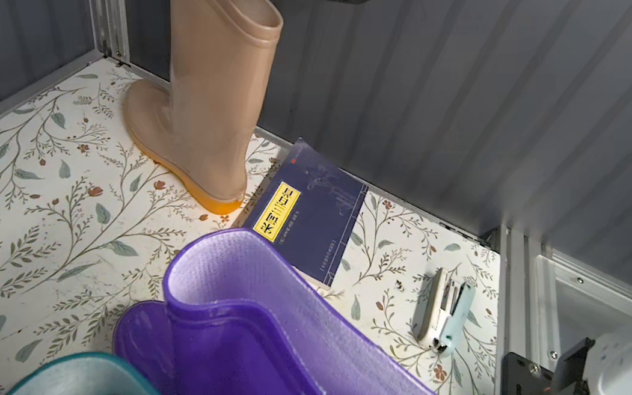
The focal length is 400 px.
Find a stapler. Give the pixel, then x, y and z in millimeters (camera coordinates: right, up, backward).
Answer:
(440, 311), at (153, -130, -497)

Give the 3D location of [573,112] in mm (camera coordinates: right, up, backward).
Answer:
(328, 101, -503)

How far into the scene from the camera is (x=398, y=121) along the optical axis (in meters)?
0.60

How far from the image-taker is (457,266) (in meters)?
0.58

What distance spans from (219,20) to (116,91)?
0.35m

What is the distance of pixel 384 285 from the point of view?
1.722 ft

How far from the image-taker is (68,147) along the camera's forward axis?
534mm

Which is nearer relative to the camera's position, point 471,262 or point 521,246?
point 471,262

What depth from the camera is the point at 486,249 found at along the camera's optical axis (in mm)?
613

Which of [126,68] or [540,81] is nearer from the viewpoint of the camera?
[540,81]

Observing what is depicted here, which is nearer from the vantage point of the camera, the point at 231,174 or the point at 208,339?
the point at 208,339

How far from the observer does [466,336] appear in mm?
511

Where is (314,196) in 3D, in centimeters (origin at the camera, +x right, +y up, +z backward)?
(-0.2, 0.2, -57.1)

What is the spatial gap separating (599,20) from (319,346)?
47.0cm

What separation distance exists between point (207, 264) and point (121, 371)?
52mm

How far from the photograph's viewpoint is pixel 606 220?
581mm

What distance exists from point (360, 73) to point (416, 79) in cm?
8.0

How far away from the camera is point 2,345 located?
0.38 meters
